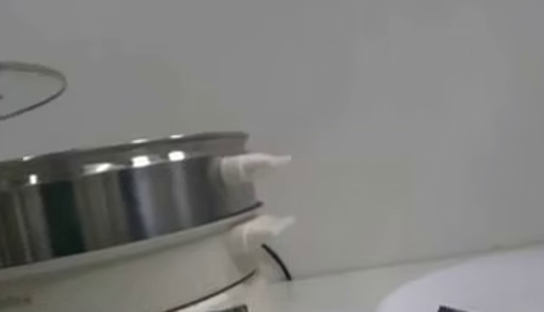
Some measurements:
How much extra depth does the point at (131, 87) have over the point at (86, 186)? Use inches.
Around 18.1 inches
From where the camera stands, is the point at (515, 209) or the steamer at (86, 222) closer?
The steamer at (86, 222)
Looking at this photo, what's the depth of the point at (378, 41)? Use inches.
Around 29.2 inches
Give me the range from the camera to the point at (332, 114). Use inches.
Around 30.0 inches
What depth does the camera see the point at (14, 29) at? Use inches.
Around 34.2 inches
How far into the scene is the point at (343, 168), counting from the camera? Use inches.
Around 30.0 inches
